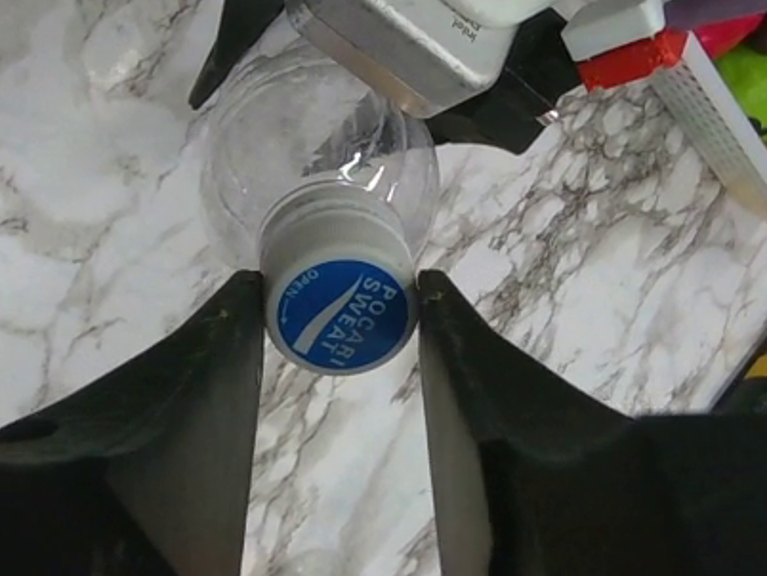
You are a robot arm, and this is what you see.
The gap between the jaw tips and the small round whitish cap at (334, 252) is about 1.9 centimeters.
